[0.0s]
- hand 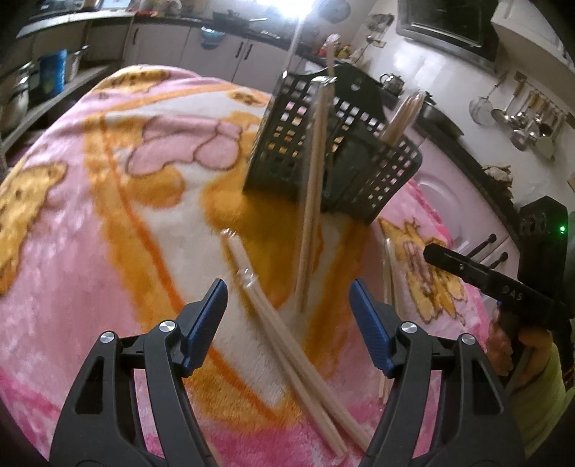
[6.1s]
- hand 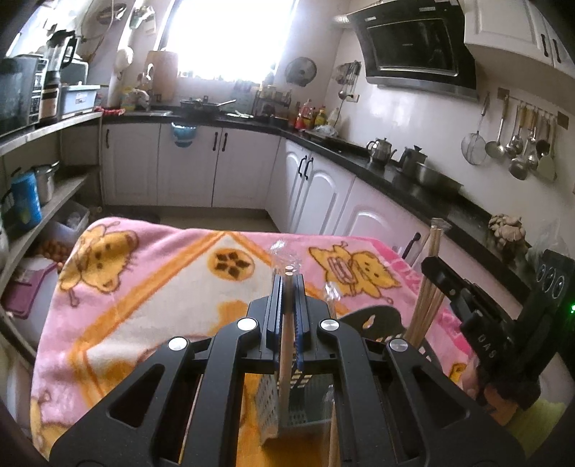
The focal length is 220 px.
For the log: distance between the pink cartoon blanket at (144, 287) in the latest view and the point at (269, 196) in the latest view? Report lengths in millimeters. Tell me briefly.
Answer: Approximately 1405 mm.
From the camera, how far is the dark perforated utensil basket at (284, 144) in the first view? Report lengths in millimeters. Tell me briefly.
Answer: 197 mm or so.
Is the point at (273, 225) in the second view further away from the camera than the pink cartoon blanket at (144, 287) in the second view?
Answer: Yes
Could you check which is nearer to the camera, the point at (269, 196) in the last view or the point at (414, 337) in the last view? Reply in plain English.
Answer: The point at (414, 337) in the last view, by the look of it.
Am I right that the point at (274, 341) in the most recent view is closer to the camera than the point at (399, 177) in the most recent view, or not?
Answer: Yes
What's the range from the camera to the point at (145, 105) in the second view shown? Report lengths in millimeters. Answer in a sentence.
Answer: I'd say 1241 mm.
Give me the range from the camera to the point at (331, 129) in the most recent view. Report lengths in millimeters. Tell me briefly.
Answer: Roughly 1603 mm from the viewpoint.
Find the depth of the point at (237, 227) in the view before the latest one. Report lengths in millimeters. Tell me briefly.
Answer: Somewhere near 189 mm.
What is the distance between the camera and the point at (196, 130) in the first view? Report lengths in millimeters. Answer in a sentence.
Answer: It's 260 mm away.
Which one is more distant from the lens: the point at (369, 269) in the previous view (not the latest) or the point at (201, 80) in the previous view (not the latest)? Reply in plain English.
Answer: Looks like the point at (201, 80) in the previous view (not the latest).
